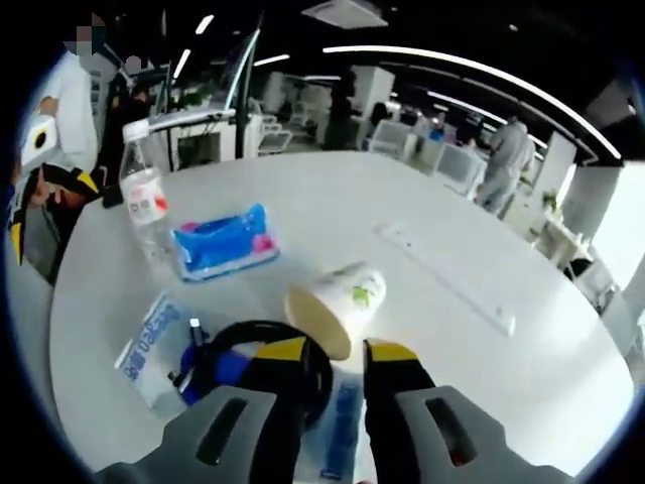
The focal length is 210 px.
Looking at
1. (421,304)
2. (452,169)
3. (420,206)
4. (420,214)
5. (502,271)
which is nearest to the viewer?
(421,304)

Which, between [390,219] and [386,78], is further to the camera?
[386,78]

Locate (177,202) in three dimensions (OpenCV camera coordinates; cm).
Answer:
(-29.4, -8.2, 31.9)

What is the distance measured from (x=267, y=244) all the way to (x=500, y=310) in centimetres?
37.6

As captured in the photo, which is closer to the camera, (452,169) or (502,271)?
(502,271)

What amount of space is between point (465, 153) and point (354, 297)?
1933mm

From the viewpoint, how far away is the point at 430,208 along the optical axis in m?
0.511

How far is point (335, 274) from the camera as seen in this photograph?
7.20 inches

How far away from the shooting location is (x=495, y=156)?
168.1 cm

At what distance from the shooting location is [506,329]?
229mm

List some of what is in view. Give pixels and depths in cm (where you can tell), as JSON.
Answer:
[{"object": "cup", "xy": [338, 303], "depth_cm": 15.1}, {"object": "tissue pack", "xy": [222, 241], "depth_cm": 23.6}, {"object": "long pale strip", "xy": [443, 276], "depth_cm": 29.9}, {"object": "bottle", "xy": [147, 207]}, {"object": "packet", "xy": [150, 342]}, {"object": "ring", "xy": [269, 328]}]

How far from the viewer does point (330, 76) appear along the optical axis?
149.03 inches

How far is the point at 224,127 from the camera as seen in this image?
1.449 metres

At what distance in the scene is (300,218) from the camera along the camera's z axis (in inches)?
13.72

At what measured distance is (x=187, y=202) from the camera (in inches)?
12.81

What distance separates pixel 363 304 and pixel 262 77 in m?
5.040

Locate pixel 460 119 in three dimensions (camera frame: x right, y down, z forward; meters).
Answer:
(1.822, -1.817, 2.277)

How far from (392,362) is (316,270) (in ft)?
0.604
